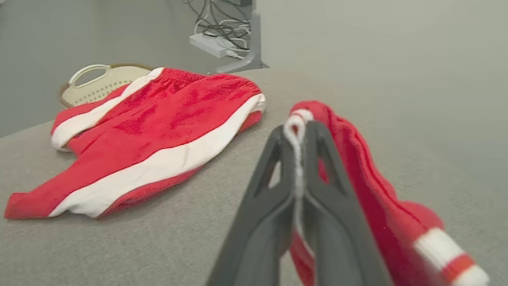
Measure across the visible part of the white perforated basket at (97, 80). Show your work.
Physical size ~ 20.1 cm
Edge pixels: (60, 99), (131, 63)
Size in the image = sqrt((131 - 60)**2 + (99 - 63)**2) = 80 px
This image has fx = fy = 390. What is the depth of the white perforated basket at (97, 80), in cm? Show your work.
Distance = focal length * physical size / size in the image = 390 * 20.1 / 80 = 98.0 cm
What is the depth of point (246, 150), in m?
0.425
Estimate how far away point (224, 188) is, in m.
0.372
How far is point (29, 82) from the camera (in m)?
1.226
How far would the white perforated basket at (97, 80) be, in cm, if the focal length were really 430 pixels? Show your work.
Distance = focal length * physical size / size in the image = 430 * 20.1 / 80 = 108.0 cm
